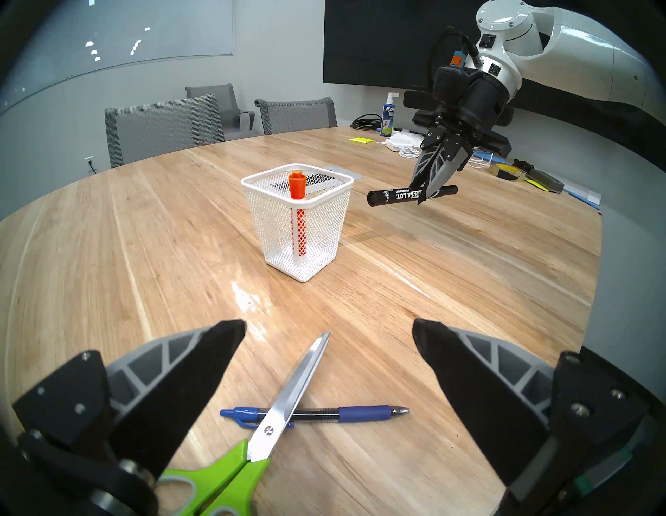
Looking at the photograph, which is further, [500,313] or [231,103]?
[231,103]

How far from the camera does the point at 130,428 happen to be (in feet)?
0.15

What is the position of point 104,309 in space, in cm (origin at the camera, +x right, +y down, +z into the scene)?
(-25.8, 6.1, 24.8)

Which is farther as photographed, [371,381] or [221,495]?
[371,381]

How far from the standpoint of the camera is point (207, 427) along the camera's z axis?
16.8 centimetres

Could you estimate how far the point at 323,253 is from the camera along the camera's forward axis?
0.30 m

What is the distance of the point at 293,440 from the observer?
0.548ft

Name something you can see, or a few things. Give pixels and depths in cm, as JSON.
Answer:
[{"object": "black marker", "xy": [396, 196], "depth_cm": 31.9}, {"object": "pen", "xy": [352, 413], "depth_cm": 17.5}, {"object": "scissors", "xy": [285, 407], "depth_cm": 17.2}]

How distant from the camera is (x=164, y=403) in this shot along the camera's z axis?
6.1cm

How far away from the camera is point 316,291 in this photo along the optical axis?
29.2 centimetres

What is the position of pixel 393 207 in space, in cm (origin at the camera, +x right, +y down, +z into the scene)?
(12.1, -9.5, 48.7)

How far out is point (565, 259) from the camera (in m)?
0.37

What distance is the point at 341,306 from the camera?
274 millimetres

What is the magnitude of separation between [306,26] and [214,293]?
189.0 centimetres

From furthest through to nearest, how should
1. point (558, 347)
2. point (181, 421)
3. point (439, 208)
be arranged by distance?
point (439, 208)
point (558, 347)
point (181, 421)

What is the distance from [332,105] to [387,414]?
142.3 centimetres

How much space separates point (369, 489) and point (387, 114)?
48.99 inches

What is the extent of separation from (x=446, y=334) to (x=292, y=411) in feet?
0.44
